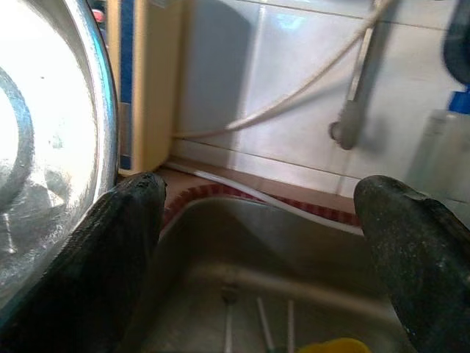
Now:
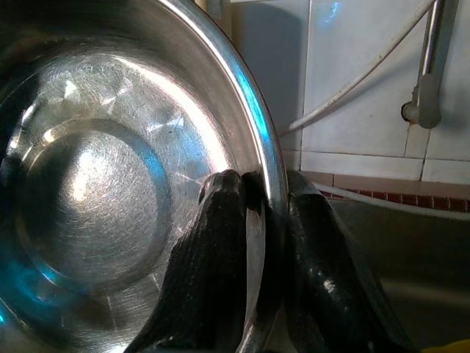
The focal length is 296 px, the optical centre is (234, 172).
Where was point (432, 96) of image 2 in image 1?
[353, 121]
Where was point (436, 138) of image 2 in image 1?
[355, 159]
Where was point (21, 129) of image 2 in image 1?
out of view
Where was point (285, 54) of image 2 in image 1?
[232, 55]
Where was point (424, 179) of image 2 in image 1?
[340, 194]
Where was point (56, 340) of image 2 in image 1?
out of view
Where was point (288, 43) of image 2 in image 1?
[236, 45]
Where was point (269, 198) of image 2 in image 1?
moved
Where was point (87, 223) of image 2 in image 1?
out of view
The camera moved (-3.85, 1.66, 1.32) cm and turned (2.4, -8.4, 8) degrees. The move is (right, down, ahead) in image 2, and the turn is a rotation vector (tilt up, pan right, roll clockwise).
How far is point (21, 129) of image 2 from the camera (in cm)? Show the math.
Same point in image 1: out of view, so can't triangulate
Depth by eye ≈ 13.6 cm
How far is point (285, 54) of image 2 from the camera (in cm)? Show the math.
Same point in image 1: (232, 55)
Lens distortion: small
Without the rotation = (232, 55) rotated by (-2.4, 8.4, -8) degrees = (260, 67)
Disparity in x = 260 − 285 = -25 px
Pixels from centre = 260 − 234 = 26 px
Depth = (focal length × move right − pixels from centre × move ahead) / disparity = (296 × (-3.85) − 26 × 1.32) / (-25) = (-1139.6 − 34.32) / (-25) = -1173.92 / (-25) = 47.0 cm
